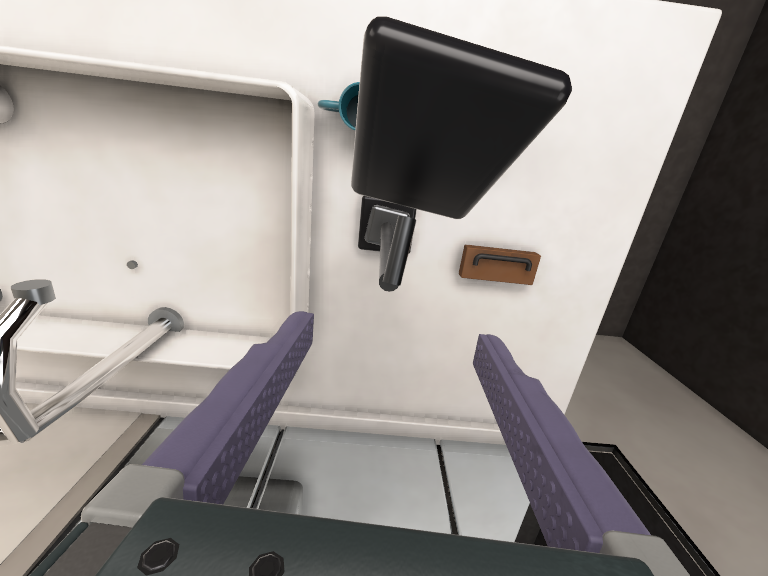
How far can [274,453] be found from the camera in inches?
27.93

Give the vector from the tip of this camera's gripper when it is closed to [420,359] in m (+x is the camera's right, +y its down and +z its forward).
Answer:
(0.075, 0.131, 0.565)

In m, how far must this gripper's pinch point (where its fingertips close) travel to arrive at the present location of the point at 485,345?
0.043

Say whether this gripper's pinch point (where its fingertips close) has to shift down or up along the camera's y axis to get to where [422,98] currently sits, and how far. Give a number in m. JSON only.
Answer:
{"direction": "up", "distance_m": 0.138}

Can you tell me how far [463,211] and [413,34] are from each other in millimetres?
167

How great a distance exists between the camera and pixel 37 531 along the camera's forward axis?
519 millimetres

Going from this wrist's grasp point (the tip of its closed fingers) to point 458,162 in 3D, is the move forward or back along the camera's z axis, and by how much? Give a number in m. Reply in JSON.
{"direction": "forward", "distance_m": 0.084}

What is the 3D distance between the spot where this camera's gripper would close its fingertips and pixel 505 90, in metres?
0.148

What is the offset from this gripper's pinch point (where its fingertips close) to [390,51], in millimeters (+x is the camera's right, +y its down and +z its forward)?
(-2, -150, 10)

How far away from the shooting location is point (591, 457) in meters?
0.090

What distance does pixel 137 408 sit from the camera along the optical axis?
0.749 meters

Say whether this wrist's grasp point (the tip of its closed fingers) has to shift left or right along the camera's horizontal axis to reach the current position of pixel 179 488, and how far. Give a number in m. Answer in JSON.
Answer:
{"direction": "left", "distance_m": 0.046}

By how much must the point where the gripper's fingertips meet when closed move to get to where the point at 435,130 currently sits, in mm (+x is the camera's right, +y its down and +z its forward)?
(29, -130, 57)

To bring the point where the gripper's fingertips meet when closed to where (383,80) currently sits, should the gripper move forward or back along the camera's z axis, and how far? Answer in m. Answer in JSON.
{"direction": "forward", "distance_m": 0.027}

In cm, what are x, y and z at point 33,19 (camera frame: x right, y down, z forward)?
(-53.1, -40.6, 50.7)

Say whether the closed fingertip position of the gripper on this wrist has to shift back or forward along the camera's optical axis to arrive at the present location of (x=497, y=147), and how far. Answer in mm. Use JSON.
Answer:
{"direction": "forward", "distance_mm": 61}

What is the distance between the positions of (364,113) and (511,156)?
105mm

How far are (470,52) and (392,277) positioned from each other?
18.0 centimetres

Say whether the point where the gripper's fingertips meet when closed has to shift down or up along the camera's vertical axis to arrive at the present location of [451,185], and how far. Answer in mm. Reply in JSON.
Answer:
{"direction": "up", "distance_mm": 111}

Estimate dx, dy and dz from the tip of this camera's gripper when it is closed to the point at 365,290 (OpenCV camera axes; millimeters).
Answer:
(-42, -20, 505)
